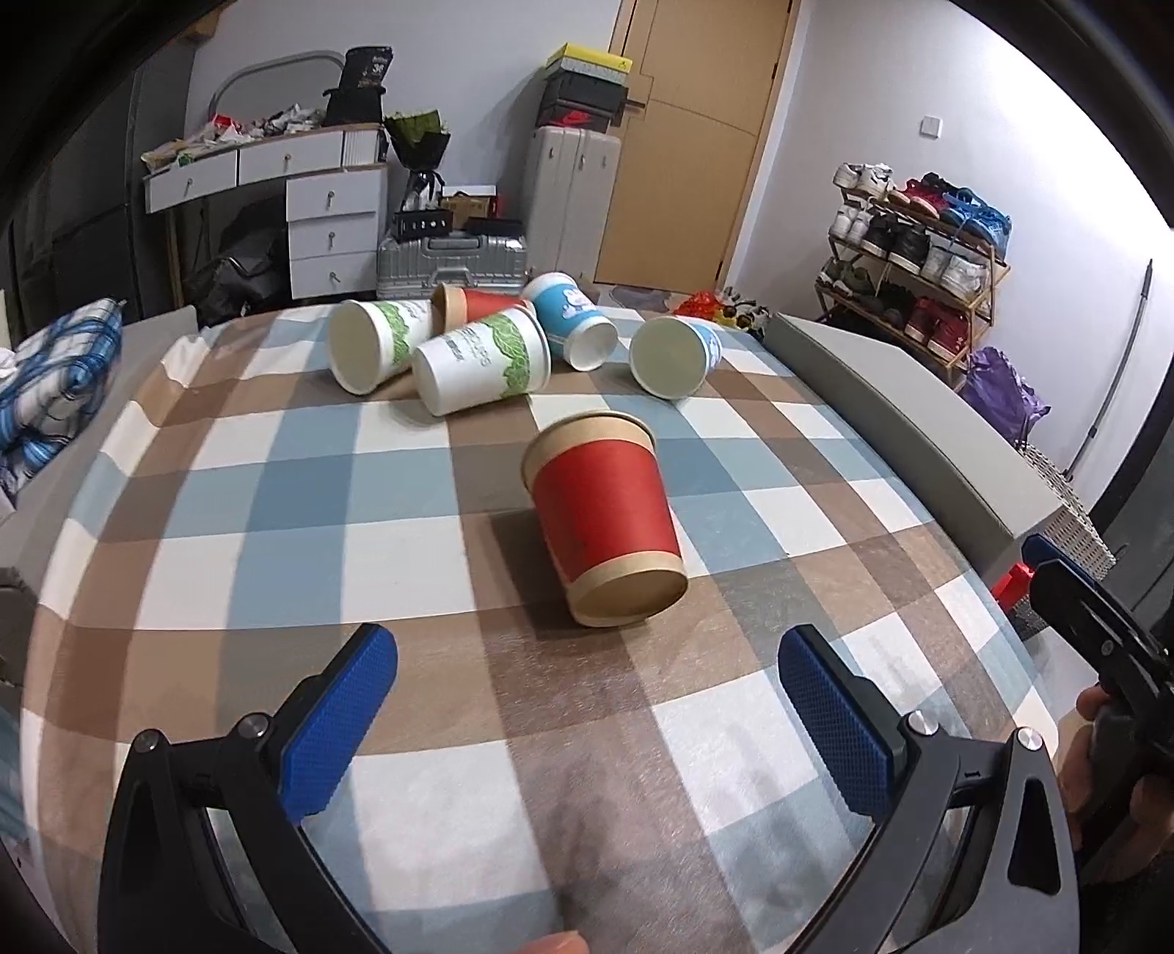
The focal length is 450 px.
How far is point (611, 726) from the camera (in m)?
0.170
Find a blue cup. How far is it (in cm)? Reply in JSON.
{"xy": [580, 336], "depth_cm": 36.3}
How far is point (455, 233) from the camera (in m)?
1.172
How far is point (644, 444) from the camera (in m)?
0.216
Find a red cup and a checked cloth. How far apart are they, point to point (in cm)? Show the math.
Red cup: at (593, 481), depth ~ 19.5 cm
Checked cloth: at (633, 787), depth ~ 15.1 cm
Gap across the image ~ 12.1 cm
Depth gap = 19.5 - 15.1 = 4.4 cm
Total distance = sqrt(gap across the image**2 + depth gap**2) = sqrt(12.1**2 + 4.4**2) = 12.9 cm
